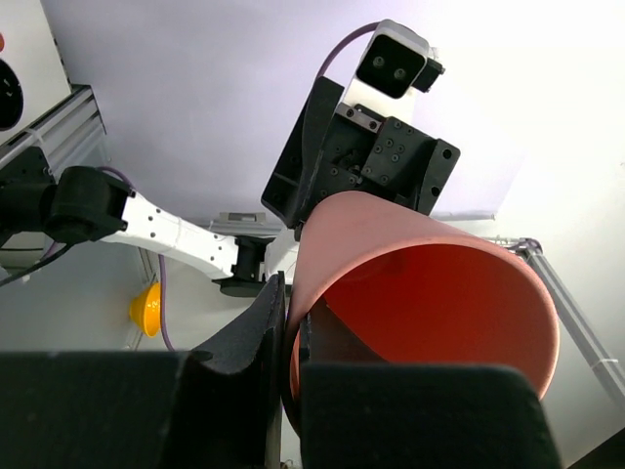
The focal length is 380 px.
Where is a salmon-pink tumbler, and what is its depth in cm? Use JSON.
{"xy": [424, 290], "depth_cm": 18.7}
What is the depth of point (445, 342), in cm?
16.2
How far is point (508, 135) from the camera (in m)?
0.781
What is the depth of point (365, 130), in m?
0.295
